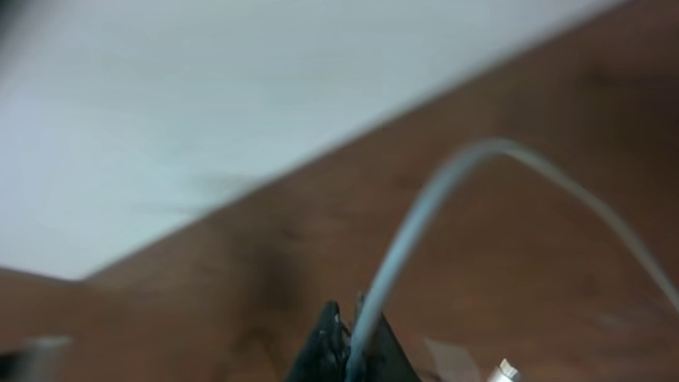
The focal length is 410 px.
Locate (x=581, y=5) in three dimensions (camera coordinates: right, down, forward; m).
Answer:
(0.258, -0.198, 0.430)

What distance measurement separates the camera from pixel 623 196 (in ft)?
1.163

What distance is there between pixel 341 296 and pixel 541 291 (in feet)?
0.737

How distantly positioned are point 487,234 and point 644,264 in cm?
13.1

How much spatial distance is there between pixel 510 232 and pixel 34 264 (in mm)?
988

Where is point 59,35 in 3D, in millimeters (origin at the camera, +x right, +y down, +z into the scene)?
(-291, -161, 417)

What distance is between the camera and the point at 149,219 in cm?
75.3

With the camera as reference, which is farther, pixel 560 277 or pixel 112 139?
pixel 112 139

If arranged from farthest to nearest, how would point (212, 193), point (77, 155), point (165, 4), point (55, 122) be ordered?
point (212, 193) → point (77, 155) → point (55, 122) → point (165, 4)

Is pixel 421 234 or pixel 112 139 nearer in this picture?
pixel 421 234

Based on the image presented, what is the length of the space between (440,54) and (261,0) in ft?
0.689

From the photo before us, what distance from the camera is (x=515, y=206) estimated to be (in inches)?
16.08

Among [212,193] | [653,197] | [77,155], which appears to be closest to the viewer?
[653,197]

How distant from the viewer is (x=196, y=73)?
47.1 cm

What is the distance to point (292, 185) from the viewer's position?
627mm

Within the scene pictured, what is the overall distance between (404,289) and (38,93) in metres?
0.488

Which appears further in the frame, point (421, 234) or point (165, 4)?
point (421, 234)

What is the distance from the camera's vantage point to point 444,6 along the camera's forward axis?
42.0 cm

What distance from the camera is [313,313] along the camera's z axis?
510mm

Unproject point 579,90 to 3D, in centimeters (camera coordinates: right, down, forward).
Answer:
(24.5, -10.2, 41.3)

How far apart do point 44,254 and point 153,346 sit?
1.227 feet

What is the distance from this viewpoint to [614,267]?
0.338 meters

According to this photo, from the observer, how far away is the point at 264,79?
48.7 centimetres
